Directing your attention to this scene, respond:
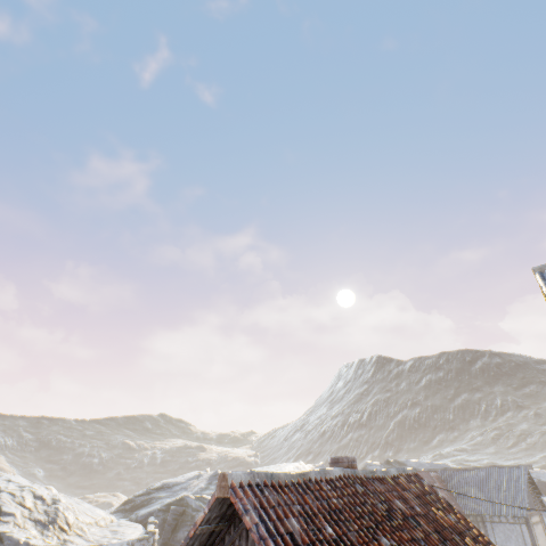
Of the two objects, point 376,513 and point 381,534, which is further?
point 376,513

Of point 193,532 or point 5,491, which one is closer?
point 193,532

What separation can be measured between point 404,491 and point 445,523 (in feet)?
3.44

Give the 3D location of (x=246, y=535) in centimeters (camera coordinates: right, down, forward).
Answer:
(-39, 408, 569)

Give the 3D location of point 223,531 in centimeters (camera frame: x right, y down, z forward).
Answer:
(-78, 419, 592)

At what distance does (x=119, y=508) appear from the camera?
39583 millimetres

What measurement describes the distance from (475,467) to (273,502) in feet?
105

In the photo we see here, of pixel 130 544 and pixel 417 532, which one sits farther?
pixel 130 544

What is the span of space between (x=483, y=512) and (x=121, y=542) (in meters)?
25.0

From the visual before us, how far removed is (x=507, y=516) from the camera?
26042mm

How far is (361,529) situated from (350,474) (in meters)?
1.70

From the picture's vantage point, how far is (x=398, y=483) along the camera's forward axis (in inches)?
362

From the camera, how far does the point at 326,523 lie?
19.2 feet

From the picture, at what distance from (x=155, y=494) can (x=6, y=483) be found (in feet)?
50.0

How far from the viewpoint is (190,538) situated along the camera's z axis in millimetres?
5540

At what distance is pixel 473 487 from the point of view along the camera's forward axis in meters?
28.6

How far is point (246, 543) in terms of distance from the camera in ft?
18.5

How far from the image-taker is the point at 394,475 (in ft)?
31.2

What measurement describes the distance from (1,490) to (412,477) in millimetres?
29935

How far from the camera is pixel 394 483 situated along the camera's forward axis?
9.08 meters

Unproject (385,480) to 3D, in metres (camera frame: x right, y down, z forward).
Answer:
(2.80, 5.11, 8.91)

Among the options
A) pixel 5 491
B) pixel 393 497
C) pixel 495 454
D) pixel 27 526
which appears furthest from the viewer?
pixel 495 454

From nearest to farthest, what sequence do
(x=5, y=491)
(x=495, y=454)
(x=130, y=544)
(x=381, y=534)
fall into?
(x=381, y=534), (x=130, y=544), (x=5, y=491), (x=495, y=454)
